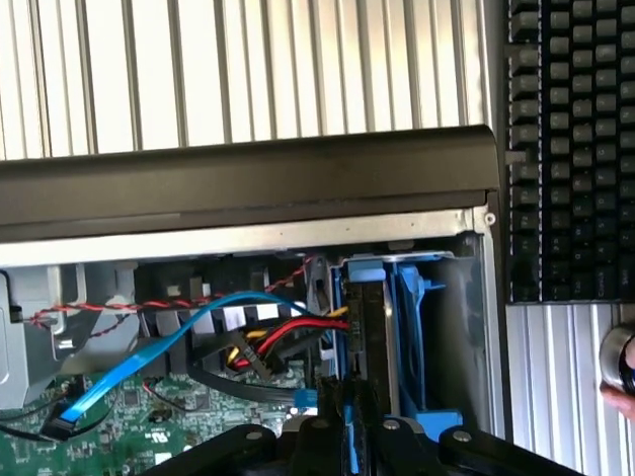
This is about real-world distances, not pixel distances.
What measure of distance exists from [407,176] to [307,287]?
0.101 m

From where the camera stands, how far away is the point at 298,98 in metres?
0.342

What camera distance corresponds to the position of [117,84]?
0.342 m

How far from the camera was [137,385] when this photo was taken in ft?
1.057

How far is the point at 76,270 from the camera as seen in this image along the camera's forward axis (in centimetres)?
19.2

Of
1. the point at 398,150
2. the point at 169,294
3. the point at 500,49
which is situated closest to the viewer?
the point at 398,150

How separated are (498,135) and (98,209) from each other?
0.306 m

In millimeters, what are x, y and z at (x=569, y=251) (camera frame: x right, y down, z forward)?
(196, 11, 309)

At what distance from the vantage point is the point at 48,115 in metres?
0.342

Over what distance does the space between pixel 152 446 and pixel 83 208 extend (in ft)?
0.794

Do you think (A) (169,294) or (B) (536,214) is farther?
(B) (536,214)

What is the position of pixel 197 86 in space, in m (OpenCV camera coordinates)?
(-0.103, -0.130, 0.342)

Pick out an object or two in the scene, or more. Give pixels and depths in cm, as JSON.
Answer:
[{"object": "black keyboard", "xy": [568, 146], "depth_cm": 30.6}, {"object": "case wall", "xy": [243, 176], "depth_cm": 17.0}, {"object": "disk", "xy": [368, 329], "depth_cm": 18.7}]

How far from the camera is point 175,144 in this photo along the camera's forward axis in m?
0.342

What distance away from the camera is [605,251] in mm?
310

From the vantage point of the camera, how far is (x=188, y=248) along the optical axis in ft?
0.561

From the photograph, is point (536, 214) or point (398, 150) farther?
point (536, 214)

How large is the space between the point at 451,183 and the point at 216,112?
0.241 meters
